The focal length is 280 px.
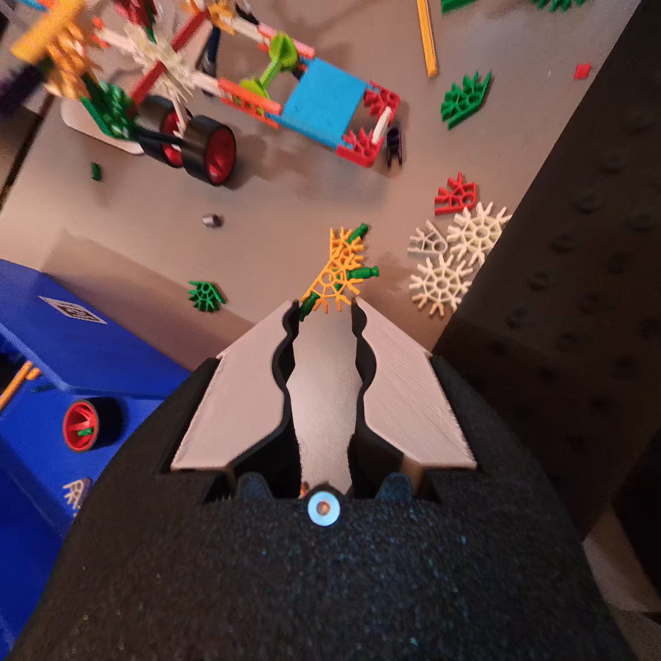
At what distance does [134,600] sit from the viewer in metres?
0.041

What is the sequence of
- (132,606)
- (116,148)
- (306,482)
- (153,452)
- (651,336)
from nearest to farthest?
1. (132,606)
2. (153,452)
3. (651,336)
4. (306,482)
5. (116,148)

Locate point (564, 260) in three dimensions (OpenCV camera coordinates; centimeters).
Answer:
(11.7, -3.5, 13.8)

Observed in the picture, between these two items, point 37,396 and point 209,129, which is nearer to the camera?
point 209,129

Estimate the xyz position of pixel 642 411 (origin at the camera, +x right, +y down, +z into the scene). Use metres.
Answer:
(0.139, 0.036, 0.124)

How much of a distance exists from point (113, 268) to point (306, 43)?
0.257 metres

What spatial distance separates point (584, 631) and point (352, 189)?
0.216m

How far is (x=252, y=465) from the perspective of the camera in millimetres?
65

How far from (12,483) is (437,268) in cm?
42.3

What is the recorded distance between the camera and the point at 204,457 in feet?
0.209

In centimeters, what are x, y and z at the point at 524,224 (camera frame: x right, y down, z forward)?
(10.4, -5.7, 14.9)

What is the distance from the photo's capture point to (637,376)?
4.93 inches

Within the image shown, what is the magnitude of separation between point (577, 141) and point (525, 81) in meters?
0.060

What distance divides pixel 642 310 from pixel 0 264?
17.68 inches

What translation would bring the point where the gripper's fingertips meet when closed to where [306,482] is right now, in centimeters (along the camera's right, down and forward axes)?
(-1.6, 11.7, 3.4)

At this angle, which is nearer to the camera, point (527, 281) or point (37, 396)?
point (527, 281)

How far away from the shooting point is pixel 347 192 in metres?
0.200

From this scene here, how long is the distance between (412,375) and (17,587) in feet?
1.049

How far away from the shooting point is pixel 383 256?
0.187 m

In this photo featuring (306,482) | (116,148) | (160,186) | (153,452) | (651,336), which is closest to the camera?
(153,452)

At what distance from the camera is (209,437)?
0.068 metres

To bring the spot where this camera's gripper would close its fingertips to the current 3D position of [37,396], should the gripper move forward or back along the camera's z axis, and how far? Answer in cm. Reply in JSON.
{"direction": "forward", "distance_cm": 12.2}

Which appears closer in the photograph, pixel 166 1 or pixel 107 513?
pixel 107 513

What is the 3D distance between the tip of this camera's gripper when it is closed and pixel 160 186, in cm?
22.4

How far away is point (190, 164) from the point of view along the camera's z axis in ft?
0.658

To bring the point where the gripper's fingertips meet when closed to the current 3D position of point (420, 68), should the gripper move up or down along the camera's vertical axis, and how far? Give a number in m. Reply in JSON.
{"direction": "up", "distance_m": 0.167}

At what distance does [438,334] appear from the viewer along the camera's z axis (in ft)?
0.562
